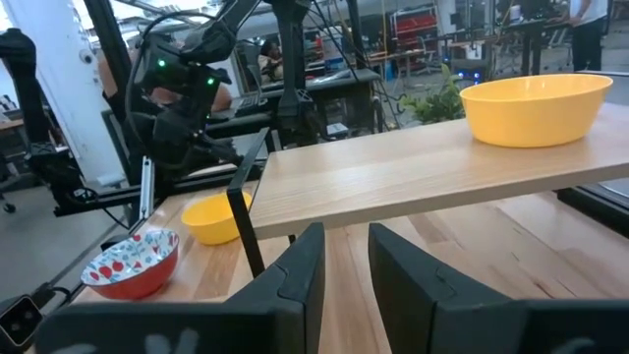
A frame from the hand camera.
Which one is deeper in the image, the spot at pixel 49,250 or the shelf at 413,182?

the spot at pixel 49,250

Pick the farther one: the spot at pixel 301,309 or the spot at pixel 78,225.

the spot at pixel 78,225

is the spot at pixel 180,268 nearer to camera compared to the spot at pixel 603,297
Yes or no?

no

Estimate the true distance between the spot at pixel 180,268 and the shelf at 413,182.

~0.38 metres

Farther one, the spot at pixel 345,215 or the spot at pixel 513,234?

the spot at pixel 513,234

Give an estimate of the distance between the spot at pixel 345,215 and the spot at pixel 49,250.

~3.00 metres

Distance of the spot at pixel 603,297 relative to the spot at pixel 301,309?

~0.38 metres

